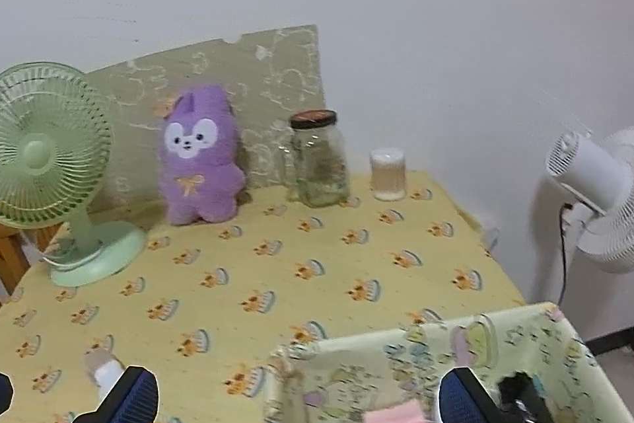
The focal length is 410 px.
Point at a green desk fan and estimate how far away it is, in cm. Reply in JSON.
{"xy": [50, 166], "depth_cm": 41.6}
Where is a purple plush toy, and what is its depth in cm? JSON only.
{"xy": [199, 159], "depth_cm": 59.8}
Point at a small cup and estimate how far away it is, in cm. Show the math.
Position in the image: (388, 176)
Endpoints: (387, 148), (389, 200)
Size in the image = sqrt((389 - 387)^2 + (200 - 148)^2) = 52 px
Actual size ≈ 8.2 cm
Depth = focal length * actual size / size in the image = 410 * 8.2 / 52 = 64.7 cm
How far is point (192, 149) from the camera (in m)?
0.597
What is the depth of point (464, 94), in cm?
65.3
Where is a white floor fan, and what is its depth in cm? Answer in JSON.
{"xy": [618, 199], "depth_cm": 54.6}
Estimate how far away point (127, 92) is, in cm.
62.6
